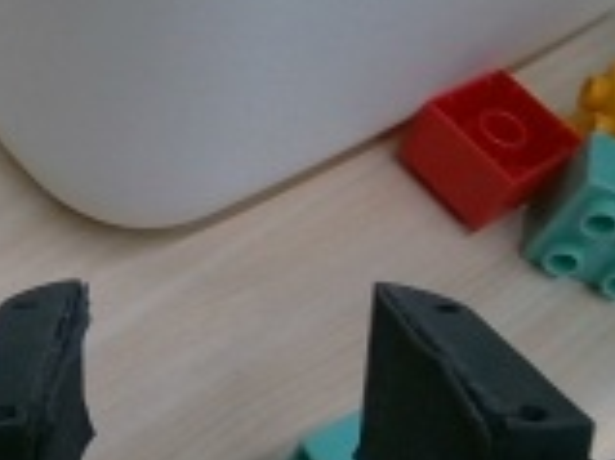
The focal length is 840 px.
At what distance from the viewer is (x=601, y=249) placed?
9.04 inches

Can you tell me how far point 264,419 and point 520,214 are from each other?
10.4 cm

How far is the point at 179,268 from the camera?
20.1cm

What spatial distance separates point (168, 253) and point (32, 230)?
1.30 inches

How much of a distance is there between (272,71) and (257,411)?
0.07 m

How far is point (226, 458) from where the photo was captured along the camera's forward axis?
0.571 feet

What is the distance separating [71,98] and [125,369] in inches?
2.33

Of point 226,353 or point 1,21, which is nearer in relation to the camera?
point 1,21

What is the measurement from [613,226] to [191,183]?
10.5 centimetres

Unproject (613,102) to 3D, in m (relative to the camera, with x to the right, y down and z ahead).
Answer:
(0.079, -0.033, 0.243)

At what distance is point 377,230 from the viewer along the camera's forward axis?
229mm

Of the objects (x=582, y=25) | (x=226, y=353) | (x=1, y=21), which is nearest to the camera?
(x=1, y=21)

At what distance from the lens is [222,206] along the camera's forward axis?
0.20m

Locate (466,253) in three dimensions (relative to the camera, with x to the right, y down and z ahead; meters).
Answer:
(0.041, 0.007, 0.234)

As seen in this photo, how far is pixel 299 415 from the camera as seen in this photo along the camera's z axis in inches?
7.34

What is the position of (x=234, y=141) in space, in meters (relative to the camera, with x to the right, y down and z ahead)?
(-0.016, -0.018, 0.179)

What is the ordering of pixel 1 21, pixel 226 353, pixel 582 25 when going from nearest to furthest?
pixel 1 21, pixel 226 353, pixel 582 25

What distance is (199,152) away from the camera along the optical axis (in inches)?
6.91

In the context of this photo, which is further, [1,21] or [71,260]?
[71,260]

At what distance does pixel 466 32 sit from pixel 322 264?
0.07 m

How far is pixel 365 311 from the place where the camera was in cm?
21.1

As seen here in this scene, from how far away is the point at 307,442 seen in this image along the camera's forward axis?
0.15 m

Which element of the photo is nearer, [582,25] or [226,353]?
[226,353]
